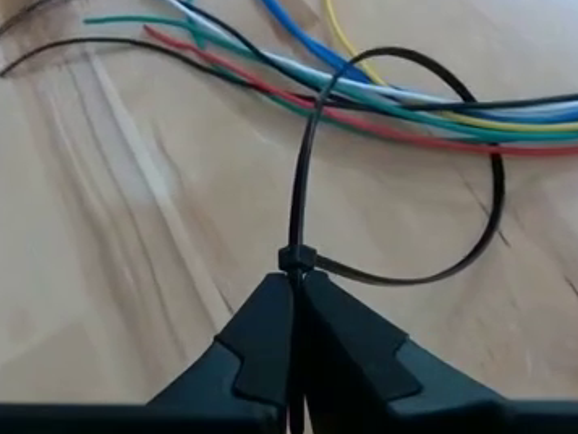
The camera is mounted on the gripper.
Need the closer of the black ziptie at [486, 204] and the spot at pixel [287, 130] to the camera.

the black ziptie at [486, 204]

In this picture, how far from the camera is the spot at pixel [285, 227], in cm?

18.8 cm

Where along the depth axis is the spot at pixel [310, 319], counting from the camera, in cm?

8.8 cm

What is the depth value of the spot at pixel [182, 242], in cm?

19.6 cm

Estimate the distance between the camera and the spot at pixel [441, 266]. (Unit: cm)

16.8 cm

